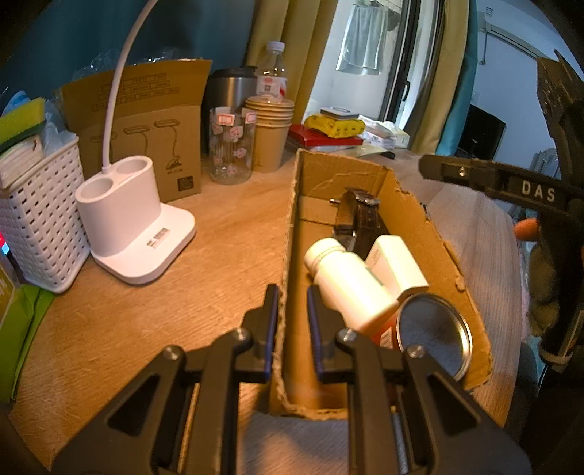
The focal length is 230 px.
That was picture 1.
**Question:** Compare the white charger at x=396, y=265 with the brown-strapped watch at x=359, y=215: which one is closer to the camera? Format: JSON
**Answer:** {"result": "white charger"}

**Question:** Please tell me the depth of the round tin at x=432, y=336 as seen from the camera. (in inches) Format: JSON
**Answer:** {"result_in": 3.6}

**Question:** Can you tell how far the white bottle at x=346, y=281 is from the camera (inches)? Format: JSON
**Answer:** {"result_in": 5.4}

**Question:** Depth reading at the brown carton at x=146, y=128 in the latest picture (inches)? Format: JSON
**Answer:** {"result_in": 7.2}

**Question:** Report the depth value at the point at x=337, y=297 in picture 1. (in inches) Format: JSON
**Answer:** {"result_in": 5.4}

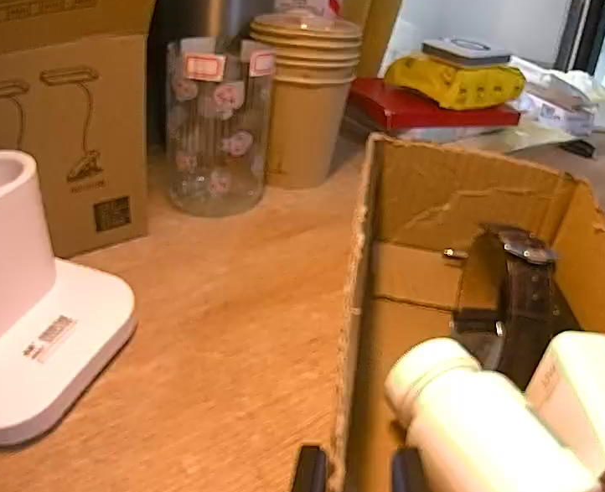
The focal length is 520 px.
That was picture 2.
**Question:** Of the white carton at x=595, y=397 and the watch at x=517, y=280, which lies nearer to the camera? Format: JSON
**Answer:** {"result": "white carton"}

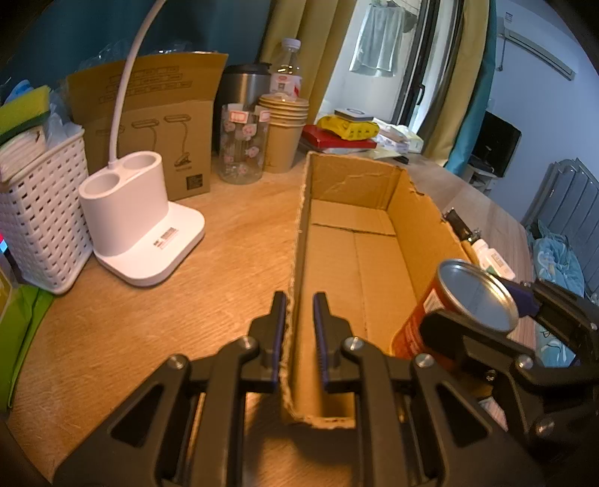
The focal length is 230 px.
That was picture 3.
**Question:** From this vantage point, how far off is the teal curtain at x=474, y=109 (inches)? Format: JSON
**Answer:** {"result_in": 29.3}

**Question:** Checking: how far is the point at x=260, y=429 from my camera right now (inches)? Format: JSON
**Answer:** {"result_in": 4.0}

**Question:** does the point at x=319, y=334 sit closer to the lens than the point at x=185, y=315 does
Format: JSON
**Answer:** {"result": true}

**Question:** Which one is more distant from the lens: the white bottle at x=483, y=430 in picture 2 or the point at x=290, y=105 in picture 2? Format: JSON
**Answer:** {"result": "point at x=290, y=105 in picture 2"}

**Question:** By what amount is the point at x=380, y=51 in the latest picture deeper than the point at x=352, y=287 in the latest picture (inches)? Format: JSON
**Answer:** {"result_in": 42.8}

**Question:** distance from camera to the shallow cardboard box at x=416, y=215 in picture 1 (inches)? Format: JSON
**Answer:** {"result_in": 7.7}

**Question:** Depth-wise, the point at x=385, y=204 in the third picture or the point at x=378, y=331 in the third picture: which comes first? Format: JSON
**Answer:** {"result": "point at x=378, y=331 in the third picture"}

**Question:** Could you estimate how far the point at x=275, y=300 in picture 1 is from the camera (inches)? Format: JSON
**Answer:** {"result_in": 4.0}

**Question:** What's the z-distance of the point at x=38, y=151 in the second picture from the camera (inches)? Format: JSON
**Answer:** {"result_in": 9.2}

